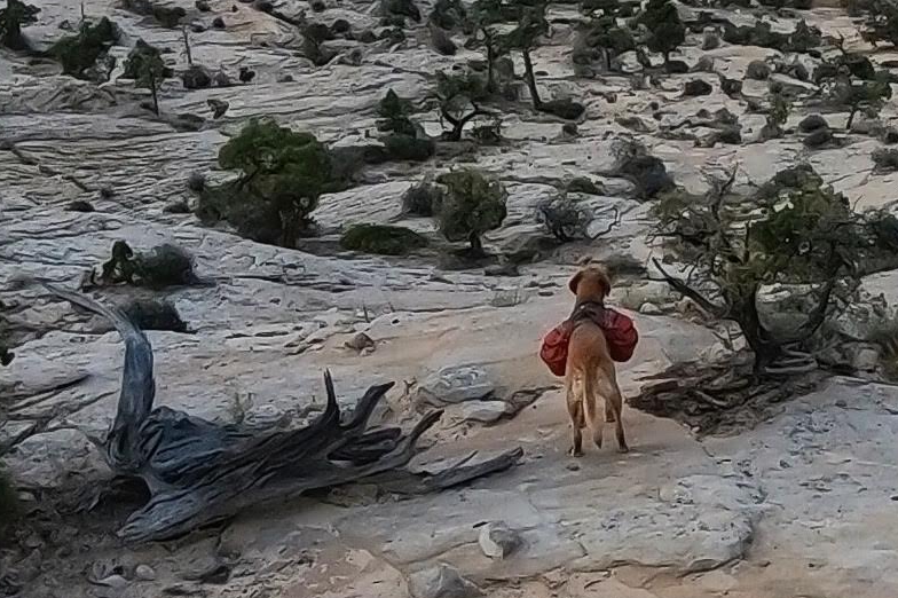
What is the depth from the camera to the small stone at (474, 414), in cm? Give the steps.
Edge pixels: (447, 414), (511, 411)
Physical size across the view ≈ 38.0 cm
Size in pixels = √((511 - 447)² + (414 - 411)²) = 64 px
Focal length ≈ 1230 px
Distance from the camera = focal length · physical size / size in pixels = 1230 · 38.0 / 64 = 730.3 cm
